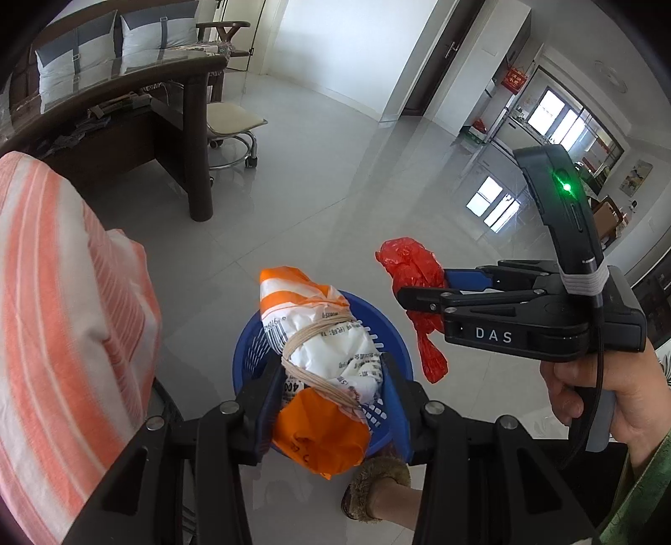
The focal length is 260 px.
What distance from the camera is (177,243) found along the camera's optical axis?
0.617 m

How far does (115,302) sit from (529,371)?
1.215m

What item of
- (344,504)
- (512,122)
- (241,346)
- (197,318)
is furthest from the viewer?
(512,122)

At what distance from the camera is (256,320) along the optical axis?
0.322m

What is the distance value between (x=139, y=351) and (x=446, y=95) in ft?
10.854

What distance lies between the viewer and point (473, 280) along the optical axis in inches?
7.01

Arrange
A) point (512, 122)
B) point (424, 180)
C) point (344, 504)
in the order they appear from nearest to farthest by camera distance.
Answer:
point (344, 504)
point (424, 180)
point (512, 122)

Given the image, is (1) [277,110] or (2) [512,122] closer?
(1) [277,110]

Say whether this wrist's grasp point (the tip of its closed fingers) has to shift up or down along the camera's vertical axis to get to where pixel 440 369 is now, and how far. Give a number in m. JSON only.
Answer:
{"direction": "down", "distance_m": 0.026}

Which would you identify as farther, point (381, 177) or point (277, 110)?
point (277, 110)

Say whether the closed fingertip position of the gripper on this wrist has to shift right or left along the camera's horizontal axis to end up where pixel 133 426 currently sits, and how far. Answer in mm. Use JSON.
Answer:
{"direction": "left", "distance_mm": 120}

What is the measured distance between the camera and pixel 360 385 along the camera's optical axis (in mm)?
93

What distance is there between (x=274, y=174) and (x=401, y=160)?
2.794 ft

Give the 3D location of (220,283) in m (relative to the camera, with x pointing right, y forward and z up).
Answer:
(-0.274, 0.602, 0.015)

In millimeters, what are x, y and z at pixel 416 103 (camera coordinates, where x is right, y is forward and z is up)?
(912, 2099, 1980)

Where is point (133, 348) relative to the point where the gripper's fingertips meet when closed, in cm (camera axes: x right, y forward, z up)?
(-14.6, 1.6, -0.9)

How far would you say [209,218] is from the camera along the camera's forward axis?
0.698 metres

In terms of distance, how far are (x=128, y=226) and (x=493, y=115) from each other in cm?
425.5

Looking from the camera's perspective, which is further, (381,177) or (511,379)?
(381,177)

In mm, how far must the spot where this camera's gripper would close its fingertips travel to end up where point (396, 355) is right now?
274

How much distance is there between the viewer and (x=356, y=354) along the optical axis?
0.101 metres

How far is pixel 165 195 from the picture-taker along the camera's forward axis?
69.1 centimetres

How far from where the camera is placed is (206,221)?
688 millimetres

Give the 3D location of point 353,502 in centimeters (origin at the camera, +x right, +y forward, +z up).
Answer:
(4.3, 36.6, -40.8)

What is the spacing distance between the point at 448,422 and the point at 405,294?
118mm

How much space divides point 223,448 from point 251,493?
1.645 feet

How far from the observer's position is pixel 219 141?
2.899ft
